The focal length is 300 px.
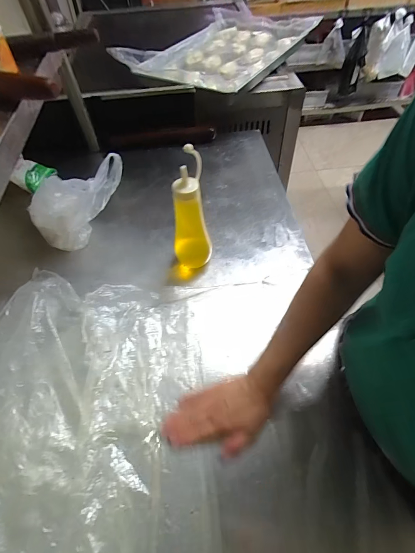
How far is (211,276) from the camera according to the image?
0.63 metres

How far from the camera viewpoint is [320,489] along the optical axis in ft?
1.40

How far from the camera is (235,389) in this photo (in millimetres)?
474

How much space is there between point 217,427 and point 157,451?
0.316 feet

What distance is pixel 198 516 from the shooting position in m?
0.41

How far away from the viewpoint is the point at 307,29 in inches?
42.59

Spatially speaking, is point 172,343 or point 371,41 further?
point 371,41

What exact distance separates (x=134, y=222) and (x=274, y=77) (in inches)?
28.56

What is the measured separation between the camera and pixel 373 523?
40.4 centimetres

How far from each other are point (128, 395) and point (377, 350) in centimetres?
38.3

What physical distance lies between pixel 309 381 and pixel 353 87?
7.864 feet

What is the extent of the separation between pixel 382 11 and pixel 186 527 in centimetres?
279.5

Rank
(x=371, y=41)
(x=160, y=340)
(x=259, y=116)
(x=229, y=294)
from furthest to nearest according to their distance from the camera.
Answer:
(x=371, y=41) → (x=259, y=116) → (x=229, y=294) → (x=160, y=340)

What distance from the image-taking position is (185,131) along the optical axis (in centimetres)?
95.9

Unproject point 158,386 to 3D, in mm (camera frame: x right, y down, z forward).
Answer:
(-83, 184, 502)

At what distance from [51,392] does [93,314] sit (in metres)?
0.14

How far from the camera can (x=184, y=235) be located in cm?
61.4

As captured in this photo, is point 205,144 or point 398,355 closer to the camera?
point 398,355

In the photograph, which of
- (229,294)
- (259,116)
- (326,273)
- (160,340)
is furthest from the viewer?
(259,116)

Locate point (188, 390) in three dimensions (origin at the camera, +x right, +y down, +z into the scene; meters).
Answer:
(-0.032, 0.191, 0.500)

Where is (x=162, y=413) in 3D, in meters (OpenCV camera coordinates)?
(-0.072, 0.221, 0.484)

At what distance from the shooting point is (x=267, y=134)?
1064 mm

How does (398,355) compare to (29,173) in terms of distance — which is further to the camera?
(29,173)
